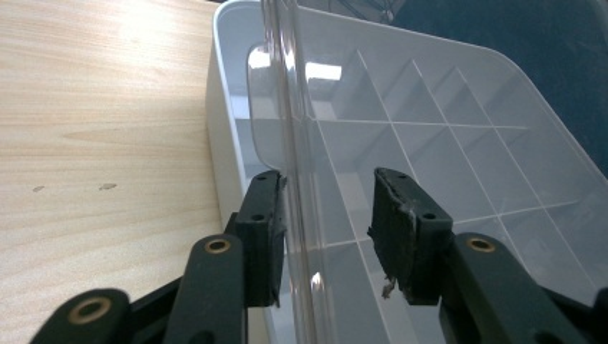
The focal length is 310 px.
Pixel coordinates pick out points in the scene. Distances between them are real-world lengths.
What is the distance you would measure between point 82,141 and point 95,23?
0.359 feet

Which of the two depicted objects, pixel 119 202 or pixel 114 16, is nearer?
pixel 119 202

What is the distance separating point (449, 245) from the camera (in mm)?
71

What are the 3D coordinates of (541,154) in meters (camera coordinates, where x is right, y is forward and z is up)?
(0.211, 0.271, 0.015)

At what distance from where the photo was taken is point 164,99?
0.752ft

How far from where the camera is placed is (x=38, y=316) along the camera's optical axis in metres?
0.144

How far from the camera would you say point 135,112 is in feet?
0.706

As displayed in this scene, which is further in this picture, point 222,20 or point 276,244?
point 222,20

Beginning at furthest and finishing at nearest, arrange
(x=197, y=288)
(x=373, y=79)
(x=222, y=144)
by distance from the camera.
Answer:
(x=373, y=79) → (x=222, y=144) → (x=197, y=288)

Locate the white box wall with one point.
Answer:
(221, 144)

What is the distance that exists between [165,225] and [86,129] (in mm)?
81

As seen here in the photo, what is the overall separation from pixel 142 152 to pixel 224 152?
7.2 centimetres

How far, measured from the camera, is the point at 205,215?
0.199m

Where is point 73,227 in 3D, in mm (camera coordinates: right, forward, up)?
(-124, 167, -30)

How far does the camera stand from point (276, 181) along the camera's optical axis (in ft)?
0.315

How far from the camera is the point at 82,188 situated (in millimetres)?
178

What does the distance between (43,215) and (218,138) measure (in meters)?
0.101

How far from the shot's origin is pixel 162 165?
0.204m
